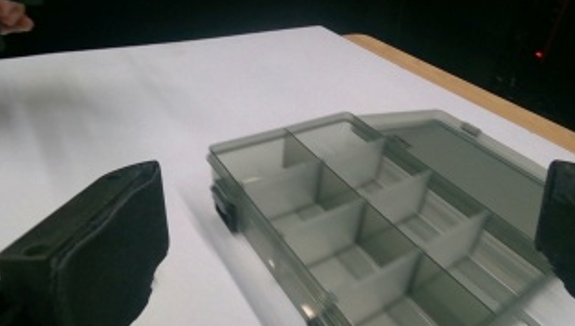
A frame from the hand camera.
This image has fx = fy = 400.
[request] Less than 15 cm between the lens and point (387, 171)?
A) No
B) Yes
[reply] A
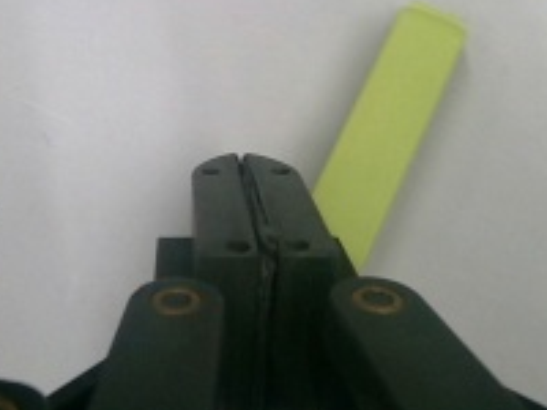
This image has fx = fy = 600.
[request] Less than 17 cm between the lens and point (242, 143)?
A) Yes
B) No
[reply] A
